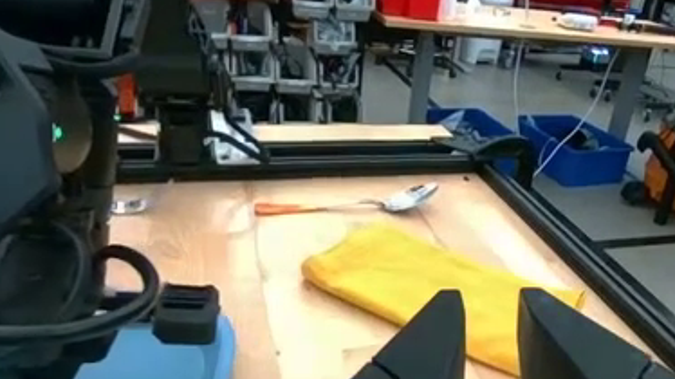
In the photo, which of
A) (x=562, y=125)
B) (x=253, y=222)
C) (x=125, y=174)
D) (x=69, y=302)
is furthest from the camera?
(x=562, y=125)

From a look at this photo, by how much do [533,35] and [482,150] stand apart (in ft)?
5.922

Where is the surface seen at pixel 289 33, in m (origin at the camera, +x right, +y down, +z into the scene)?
(-0.171, -0.598, 2.307)

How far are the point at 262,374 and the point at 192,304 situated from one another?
103 mm

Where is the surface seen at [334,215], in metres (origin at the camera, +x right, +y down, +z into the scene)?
(0.000, 0.028, 0.623)

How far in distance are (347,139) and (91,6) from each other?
51.3 cm

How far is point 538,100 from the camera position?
3.518m

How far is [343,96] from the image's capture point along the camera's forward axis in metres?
2.329

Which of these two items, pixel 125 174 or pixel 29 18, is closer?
pixel 29 18

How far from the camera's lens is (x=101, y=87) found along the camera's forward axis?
12.31 inches

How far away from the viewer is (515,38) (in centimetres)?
232.3

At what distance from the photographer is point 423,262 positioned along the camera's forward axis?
0.539 meters

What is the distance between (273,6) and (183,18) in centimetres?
172.3

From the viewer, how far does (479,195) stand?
0.682 m

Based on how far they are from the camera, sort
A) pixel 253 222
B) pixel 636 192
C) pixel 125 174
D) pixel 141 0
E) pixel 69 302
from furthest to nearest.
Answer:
pixel 636 192
pixel 125 174
pixel 253 222
pixel 141 0
pixel 69 302

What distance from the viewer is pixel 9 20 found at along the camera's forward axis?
0.288 meters

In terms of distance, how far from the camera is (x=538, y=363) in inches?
3.30

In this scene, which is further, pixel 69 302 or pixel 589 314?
pixel 589 314

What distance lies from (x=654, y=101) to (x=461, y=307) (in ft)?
12.863

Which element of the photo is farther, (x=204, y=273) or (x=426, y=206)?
(x=426, y=206)

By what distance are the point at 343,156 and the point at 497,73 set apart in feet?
11.737

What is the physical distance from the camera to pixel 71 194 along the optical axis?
309 millimetres

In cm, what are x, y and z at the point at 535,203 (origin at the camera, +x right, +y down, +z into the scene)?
(22.9, 1.5, 64.4)
